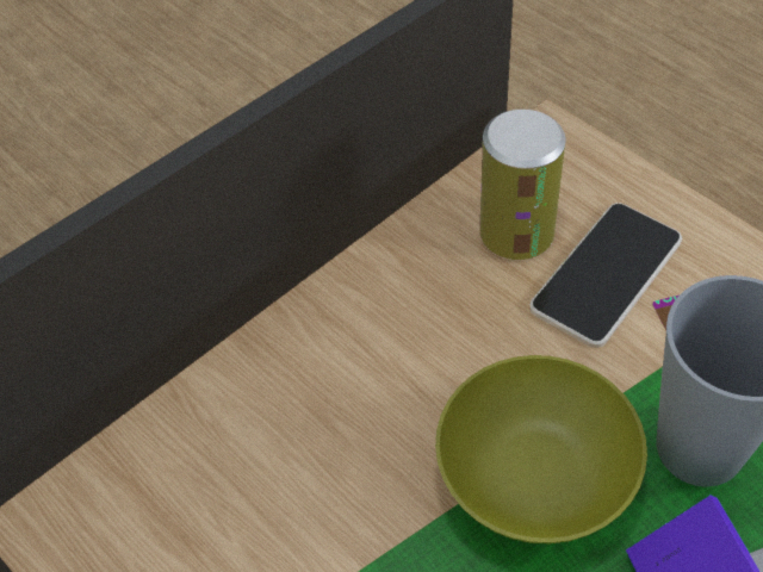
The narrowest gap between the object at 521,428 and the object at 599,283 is 2.3 inches.
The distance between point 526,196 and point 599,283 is 4.1 inches.
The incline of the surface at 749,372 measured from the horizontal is 84°.
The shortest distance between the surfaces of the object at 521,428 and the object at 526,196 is 4.9 inches.
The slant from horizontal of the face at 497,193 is 90°.
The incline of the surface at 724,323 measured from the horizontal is 84°.
